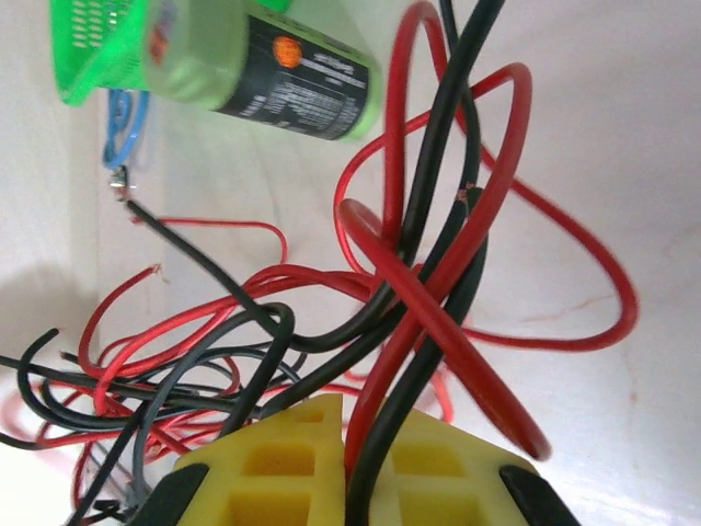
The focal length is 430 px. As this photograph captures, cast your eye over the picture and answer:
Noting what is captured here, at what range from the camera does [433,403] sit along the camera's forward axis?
20.6 cm

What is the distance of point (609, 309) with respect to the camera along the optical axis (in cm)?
15.2

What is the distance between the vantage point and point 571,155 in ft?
0.530

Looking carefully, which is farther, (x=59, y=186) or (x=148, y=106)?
(x=59, y=186)

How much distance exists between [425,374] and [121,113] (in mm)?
596

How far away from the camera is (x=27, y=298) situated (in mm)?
621

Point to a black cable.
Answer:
[464, 292]

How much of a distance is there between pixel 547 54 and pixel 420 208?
0.425ft

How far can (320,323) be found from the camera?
0.266 m

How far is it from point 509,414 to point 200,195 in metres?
0.366

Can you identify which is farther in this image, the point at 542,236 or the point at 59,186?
the point at 59,186

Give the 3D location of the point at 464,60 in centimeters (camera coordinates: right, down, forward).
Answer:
(2.2, -3.8, 8.0)

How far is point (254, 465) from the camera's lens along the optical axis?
0.069m

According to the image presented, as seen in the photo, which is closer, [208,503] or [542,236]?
[208,503]

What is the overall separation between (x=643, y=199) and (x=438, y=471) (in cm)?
12.6

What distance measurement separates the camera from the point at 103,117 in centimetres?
61.6

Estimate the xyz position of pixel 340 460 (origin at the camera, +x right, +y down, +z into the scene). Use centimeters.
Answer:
(-0.1, 3.0, 6.5)

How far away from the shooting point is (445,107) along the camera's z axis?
8.2 centimetres
